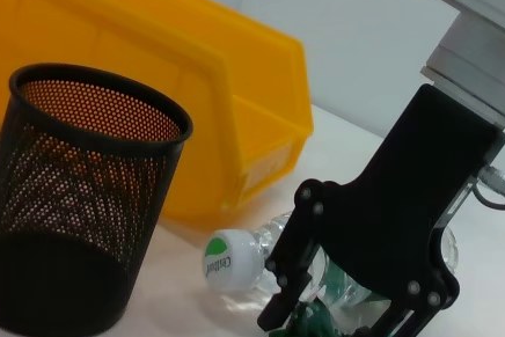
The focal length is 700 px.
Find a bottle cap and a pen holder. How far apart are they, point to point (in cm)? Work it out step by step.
Bottle cap: at (233, 261), depth ≈ 36.7 cm
Pen holder: at (89, 147), depth ≈ 29.0 cm
Difference in the image plane ≈ 8.1 cm
Depth difference = 36.7 − 29.0 = 7.7 cm
Distance = √(difference in the image plane² + depth difference²) = √(8.1² + 7.7²) = 11.2 cm
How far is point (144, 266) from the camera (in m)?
0.403
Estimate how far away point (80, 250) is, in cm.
31.5
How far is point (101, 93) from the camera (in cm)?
35.9
